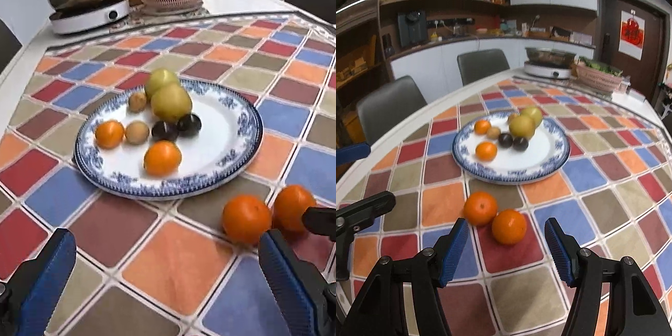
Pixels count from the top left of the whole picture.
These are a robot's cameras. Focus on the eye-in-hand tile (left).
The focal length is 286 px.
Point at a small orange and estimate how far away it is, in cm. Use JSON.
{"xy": [110, 134], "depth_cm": 31.6}
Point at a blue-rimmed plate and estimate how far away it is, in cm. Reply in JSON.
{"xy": [218, 162], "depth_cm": 28.0}
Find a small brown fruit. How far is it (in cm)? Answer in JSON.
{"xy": [137, 102], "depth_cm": 36.5}
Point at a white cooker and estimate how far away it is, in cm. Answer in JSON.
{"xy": [87, 21], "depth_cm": 68.6}
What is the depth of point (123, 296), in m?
0.200
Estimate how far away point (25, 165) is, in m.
0.332
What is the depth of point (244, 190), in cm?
26.1
